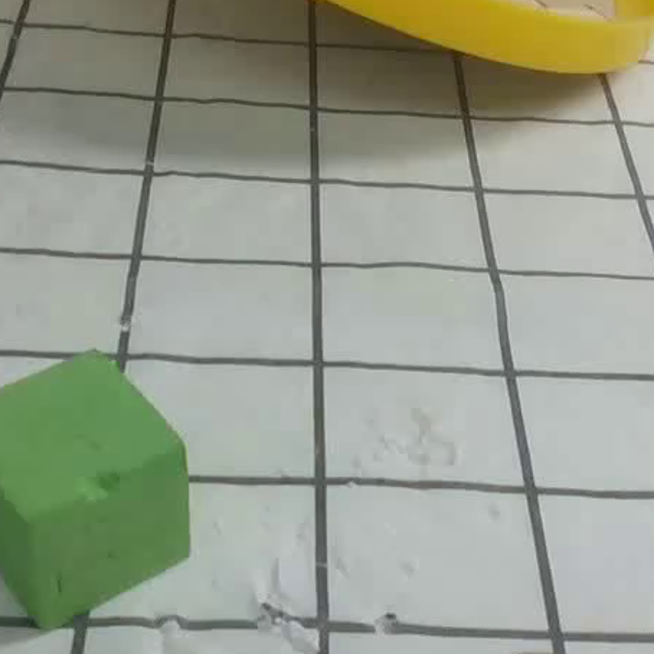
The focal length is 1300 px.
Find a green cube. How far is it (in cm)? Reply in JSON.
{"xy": [69, 458], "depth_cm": 24.4}
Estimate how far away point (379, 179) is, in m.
0.375
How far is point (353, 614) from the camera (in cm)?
26.6
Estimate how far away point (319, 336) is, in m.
0.325
